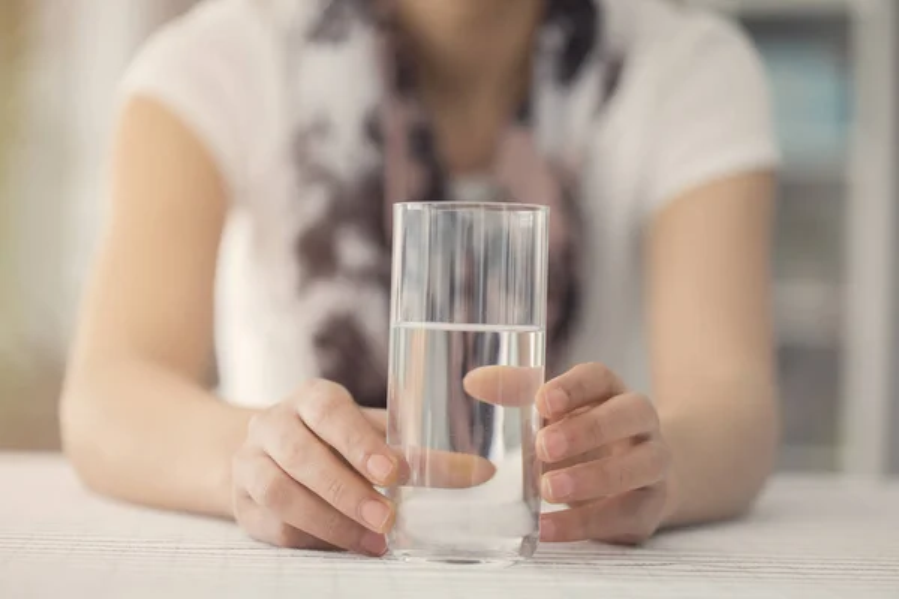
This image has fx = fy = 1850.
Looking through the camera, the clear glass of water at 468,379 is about 75.5 centimetres away.
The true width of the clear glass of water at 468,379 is 6.3 centimetres.
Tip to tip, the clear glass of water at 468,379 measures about 14.8 centimetres.
